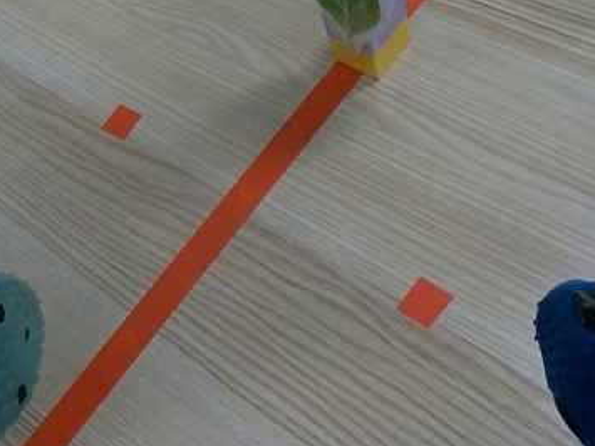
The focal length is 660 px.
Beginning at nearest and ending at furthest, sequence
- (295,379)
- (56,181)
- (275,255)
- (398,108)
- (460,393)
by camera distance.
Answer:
(460,393) → (295,379) → (275,255) → (398,108) → (56,181)

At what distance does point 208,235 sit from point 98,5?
0.678 feet

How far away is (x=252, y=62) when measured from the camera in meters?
0.404

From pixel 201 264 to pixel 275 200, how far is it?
51 mm

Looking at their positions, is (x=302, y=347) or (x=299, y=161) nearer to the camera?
(x=302, y=347)

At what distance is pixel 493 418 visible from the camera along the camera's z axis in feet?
0.891

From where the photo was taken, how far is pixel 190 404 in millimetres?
312

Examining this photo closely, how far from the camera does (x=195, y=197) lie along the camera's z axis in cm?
36.9

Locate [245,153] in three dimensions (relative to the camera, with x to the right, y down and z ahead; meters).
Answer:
(-0.028, -0.038, 0.374)

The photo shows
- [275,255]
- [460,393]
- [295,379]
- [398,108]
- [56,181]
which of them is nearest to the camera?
[460,393]

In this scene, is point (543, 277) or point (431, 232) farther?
point (431, 232)

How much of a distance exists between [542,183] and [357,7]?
124 millimetres

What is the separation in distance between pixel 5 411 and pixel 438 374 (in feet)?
0.691

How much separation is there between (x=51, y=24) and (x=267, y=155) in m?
0.204

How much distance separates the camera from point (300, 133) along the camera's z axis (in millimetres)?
370

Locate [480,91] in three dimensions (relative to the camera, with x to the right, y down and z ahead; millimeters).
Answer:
(98, -70, 353)

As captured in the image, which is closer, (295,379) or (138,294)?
(295,379)

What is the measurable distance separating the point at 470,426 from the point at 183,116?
0.241 meters

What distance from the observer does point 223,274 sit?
0.341 meters

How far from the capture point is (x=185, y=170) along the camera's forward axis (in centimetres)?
38.0

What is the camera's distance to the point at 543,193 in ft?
1.034

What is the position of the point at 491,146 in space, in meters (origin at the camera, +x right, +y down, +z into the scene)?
(0.100, -0.039, 0.335)

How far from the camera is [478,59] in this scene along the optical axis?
363 mm
